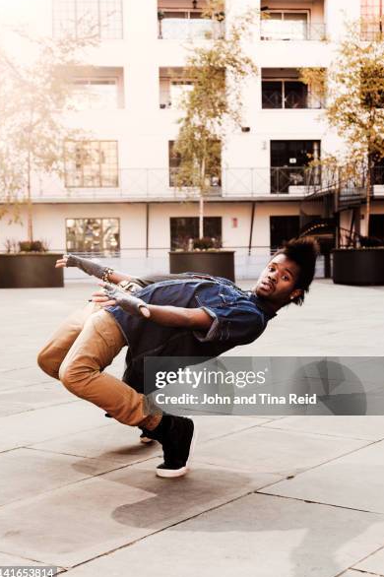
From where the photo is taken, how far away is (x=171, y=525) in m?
3.20

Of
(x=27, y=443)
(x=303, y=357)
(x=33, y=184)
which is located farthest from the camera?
(x=33, y=184)

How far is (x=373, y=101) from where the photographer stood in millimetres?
21525

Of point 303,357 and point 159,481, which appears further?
point 303,357

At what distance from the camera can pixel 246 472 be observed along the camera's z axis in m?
3.94

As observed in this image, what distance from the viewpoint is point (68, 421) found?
509 cm

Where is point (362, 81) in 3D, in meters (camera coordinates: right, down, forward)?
(4.38, -5.31, 21.34)

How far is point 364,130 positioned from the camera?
21.7 meters

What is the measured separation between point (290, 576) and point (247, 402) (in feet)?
9.93

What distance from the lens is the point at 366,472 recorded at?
12.7 feet

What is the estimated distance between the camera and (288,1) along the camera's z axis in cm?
3506

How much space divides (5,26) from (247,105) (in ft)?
43.7

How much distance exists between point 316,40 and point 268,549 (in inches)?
1331

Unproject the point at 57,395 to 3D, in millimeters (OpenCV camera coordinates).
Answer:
(-971, 772, 6024)

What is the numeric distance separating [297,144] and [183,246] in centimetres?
638

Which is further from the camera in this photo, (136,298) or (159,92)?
(159,92)

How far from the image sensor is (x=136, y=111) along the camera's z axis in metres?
33.8

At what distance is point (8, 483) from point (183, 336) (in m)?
1.03

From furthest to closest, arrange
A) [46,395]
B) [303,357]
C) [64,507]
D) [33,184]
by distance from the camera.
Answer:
[33,184] > [303,357] > [46,395] > [64,507]

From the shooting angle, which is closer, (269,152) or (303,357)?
(303,357)

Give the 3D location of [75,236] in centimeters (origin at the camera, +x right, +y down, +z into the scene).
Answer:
(-485, -215, 3464)

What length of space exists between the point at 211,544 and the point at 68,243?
3214 cm

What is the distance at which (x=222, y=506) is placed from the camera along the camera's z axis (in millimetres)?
3425
